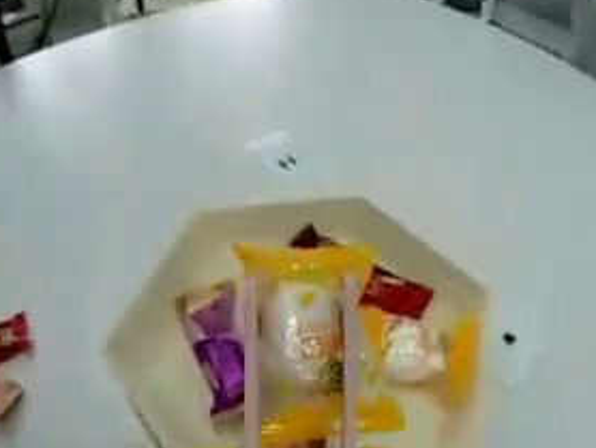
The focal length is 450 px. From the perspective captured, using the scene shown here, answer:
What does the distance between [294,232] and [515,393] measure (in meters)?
0.179

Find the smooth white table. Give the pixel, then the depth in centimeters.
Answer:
[18, 161], 38.6 centimeters

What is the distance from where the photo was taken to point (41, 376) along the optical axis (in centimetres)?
23.4

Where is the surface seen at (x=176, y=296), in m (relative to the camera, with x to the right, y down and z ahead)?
(-0.073, 0.044, 0.266)

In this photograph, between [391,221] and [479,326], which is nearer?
[479,326]

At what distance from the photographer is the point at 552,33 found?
133.4 centimetres

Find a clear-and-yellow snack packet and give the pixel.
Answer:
(305, 348)

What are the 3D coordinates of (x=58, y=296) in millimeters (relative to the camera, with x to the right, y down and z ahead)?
(-164, 49, 277)

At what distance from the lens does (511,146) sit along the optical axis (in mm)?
437

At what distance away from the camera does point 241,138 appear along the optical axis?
0.417 meters

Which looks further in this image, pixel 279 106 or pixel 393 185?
pixel 279 106

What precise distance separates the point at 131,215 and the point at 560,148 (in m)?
0.445

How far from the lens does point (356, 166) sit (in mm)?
393

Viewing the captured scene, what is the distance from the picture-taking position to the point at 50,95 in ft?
1.592

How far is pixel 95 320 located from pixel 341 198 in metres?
0.184

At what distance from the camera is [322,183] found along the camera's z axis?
14.73 inches

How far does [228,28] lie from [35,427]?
1.956ft

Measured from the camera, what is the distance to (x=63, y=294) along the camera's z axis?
27.8 cm

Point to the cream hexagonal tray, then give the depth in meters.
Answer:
(146, 346), 0.242 meters

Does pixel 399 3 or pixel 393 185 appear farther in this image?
pixel 399 3
